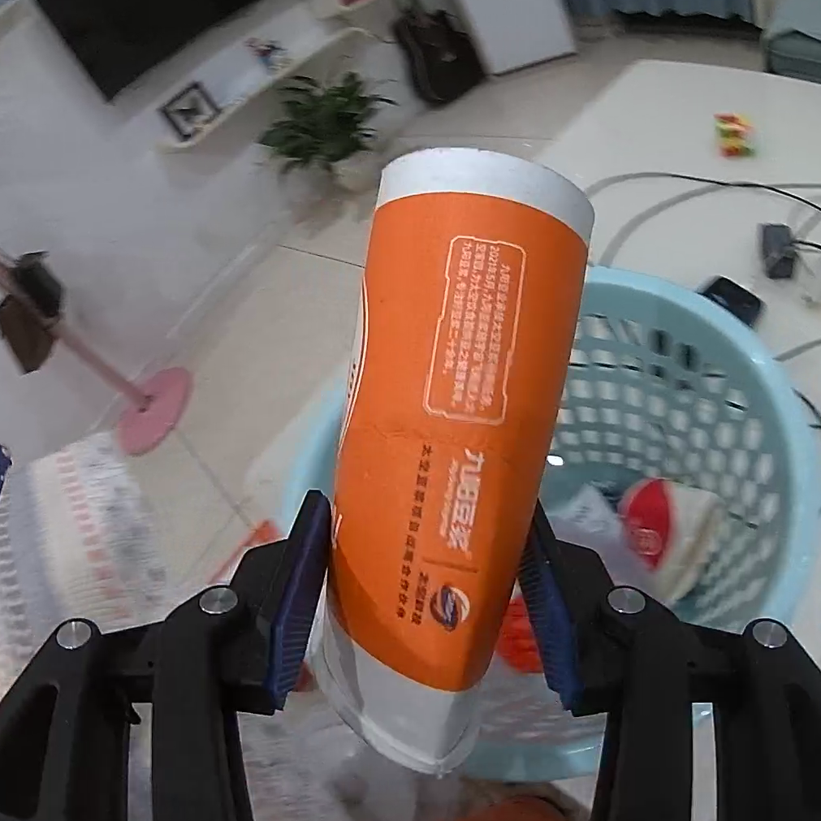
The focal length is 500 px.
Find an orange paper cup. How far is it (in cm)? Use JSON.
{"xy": [458, 443], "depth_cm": 8.7}
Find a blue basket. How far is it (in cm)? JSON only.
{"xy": [775, 443], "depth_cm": 18.8}
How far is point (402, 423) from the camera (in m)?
0.090
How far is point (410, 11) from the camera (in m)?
1.852
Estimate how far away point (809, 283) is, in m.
0.457
